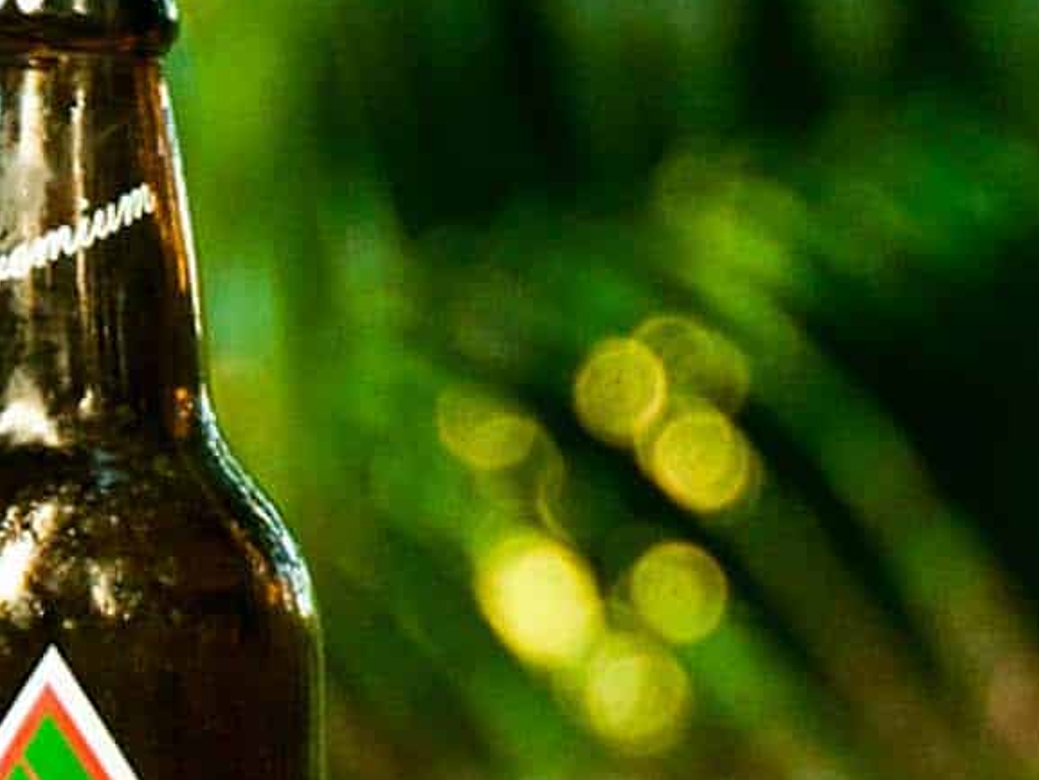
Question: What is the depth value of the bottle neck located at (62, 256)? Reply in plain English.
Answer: I'd estimate 826 millimetres.

